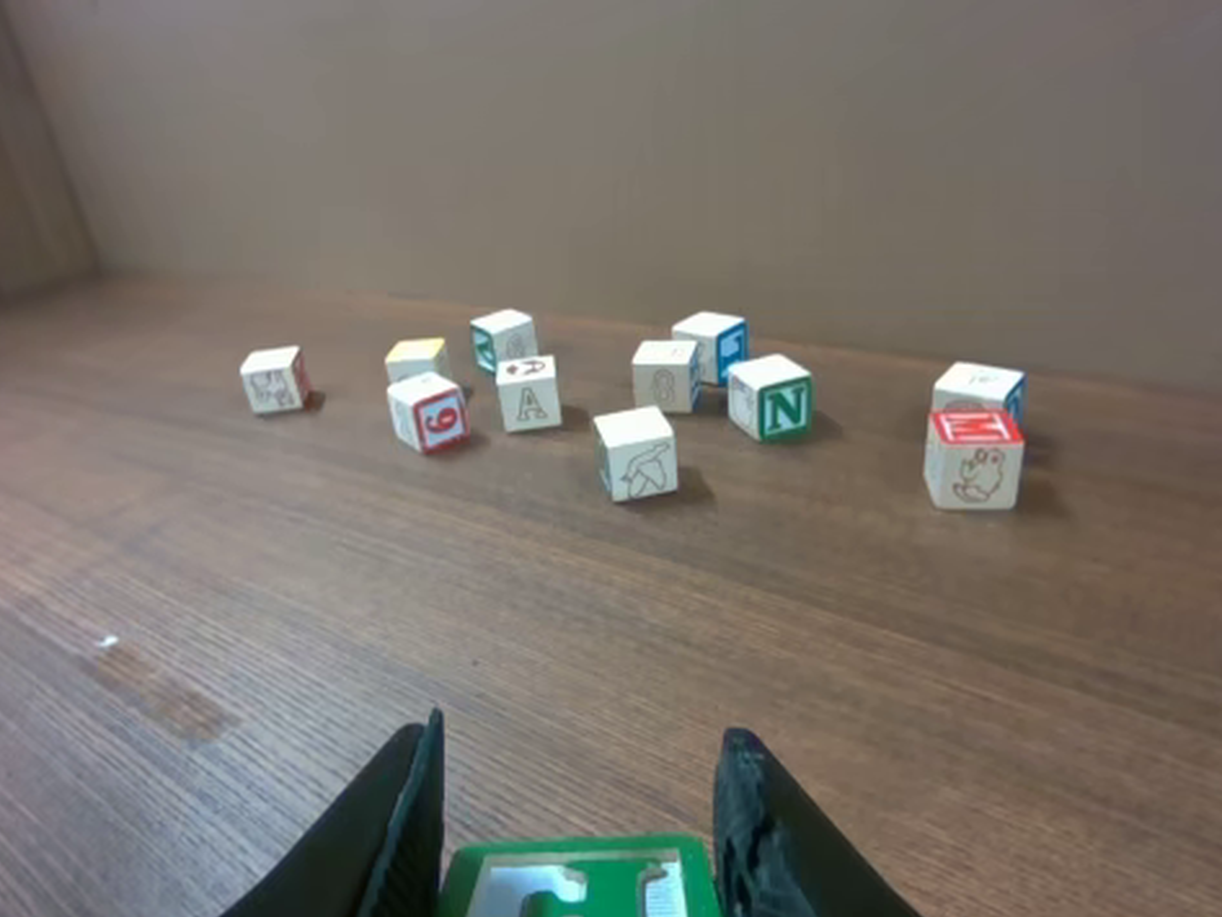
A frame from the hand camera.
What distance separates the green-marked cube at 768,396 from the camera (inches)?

It's about 15.6 in away.

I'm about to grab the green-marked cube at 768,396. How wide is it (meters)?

Somewhere near 0.039 m.

